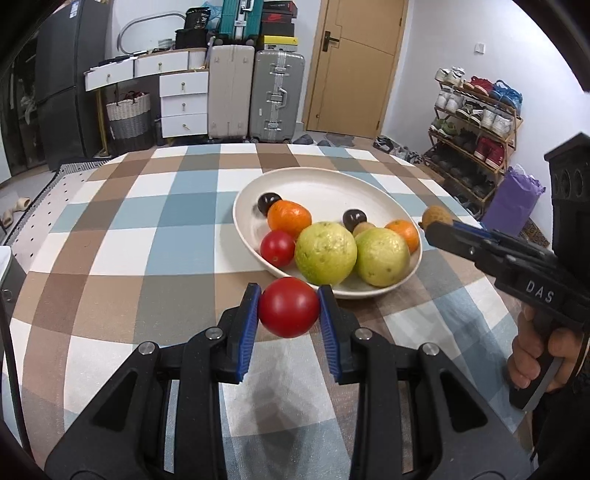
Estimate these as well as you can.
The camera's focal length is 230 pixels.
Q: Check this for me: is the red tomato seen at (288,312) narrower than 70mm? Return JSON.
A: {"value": true}
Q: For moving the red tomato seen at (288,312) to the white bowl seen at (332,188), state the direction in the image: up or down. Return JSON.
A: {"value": "up"}
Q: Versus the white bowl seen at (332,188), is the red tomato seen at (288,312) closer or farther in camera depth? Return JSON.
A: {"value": "closer"}
